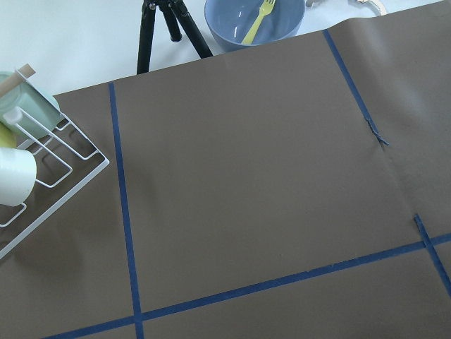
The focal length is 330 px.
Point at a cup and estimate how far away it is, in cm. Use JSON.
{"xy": [17, 162], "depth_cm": 40.8}
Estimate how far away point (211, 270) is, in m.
0.450
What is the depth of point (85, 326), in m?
0.434
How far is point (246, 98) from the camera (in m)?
0.551
